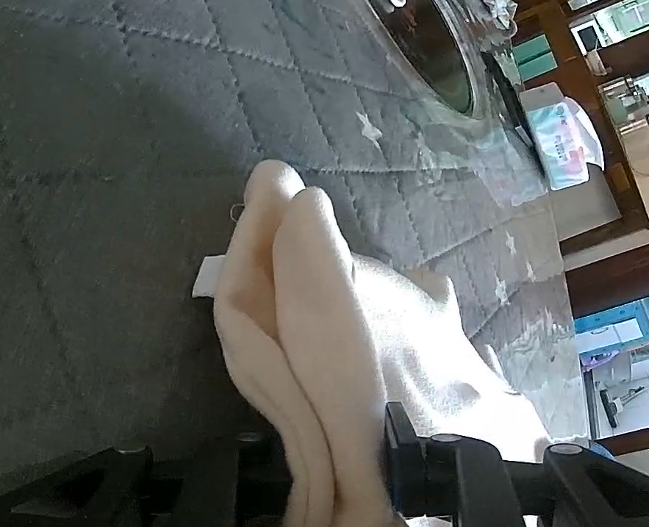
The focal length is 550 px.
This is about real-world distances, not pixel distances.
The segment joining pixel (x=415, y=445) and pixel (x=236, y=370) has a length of 4.8cm.
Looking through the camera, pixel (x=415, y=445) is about 10.7cm away.
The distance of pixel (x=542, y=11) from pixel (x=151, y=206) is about 238.3cm.
